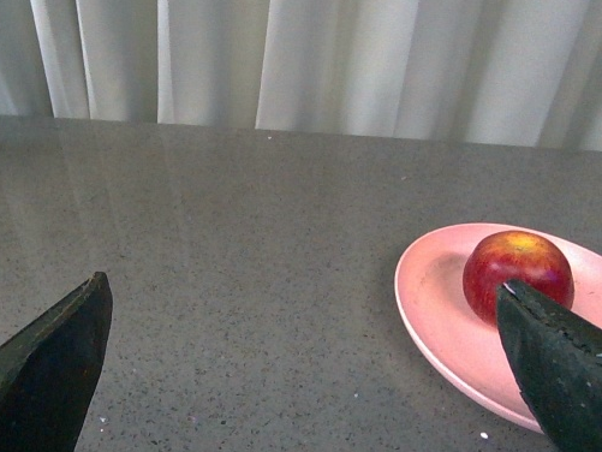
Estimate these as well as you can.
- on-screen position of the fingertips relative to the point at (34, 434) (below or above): Above.
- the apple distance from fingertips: 33.1 centimeters.
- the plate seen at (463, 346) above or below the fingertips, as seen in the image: Below.
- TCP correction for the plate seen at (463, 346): 15.7 centimeters to the right; 22.7 centimeters down.
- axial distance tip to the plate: 19.0 centimeters.
